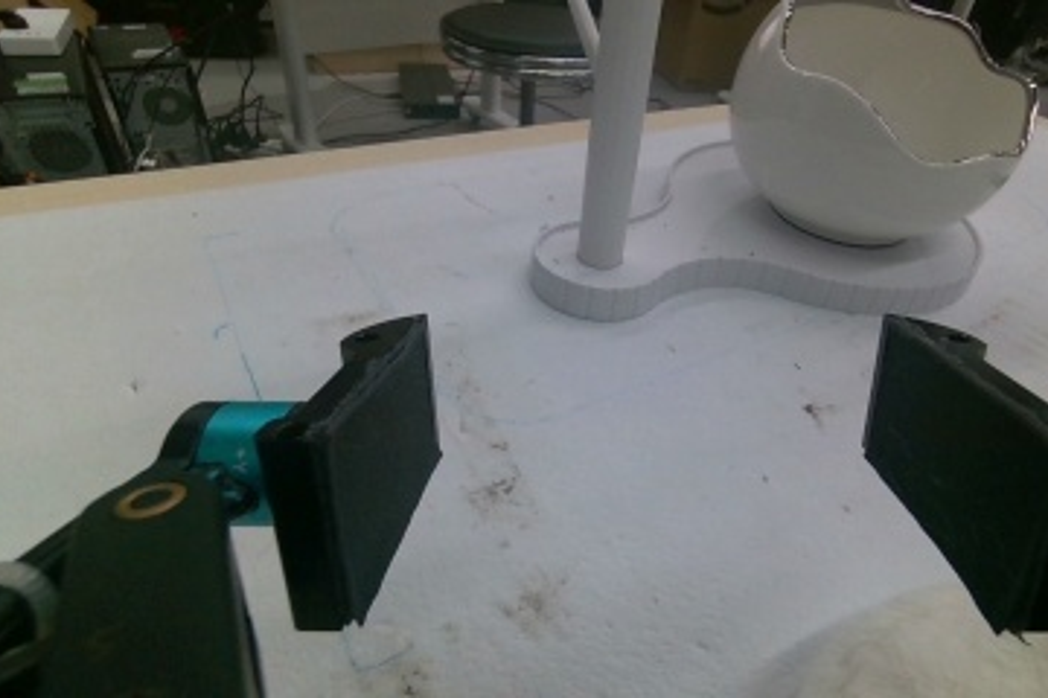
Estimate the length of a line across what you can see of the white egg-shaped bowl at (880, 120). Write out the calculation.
Physical size ≈ 13.6 cm
Opposite edges: (732, 122), (1031, 122)
Apparent size = 1031 - 732 = 299 px
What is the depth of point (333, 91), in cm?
218.6
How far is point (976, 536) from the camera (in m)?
0.08
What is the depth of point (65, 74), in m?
1.13
